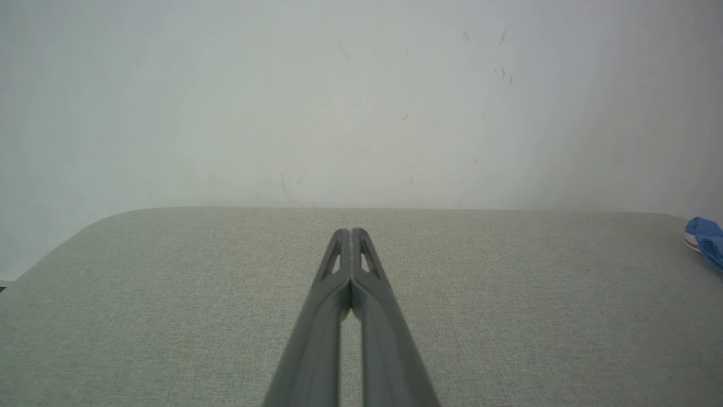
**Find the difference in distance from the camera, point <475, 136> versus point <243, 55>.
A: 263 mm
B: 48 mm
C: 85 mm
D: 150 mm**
C: 85 mm

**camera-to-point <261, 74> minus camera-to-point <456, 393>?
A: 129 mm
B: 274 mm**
B: 274 mm

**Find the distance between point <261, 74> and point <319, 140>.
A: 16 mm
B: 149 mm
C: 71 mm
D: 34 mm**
B: 149 mm

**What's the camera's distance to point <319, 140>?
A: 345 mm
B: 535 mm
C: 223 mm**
B: 535 mm

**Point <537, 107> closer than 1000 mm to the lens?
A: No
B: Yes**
B: Yes

